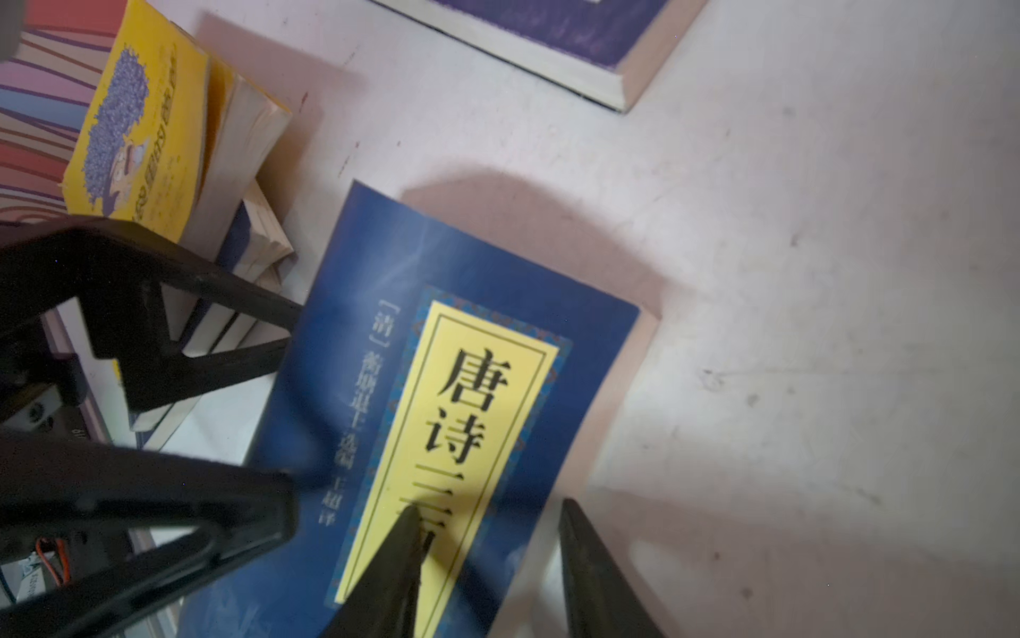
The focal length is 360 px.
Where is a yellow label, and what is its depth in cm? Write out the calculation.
Pixel: (479, 366)
Endpoints: (383, 452), (492, 493)
Apparent span = sqrt((492 - 383)**2 + (493 - 452)**2) = 116 px
True span ~ 3.1 cm
Distance from the camera = focal length * true span / apparent span = 360 * 3.1 / 116 = 9.6 cm
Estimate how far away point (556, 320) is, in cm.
8.9
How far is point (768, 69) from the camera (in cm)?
9.0
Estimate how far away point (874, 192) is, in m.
0.08
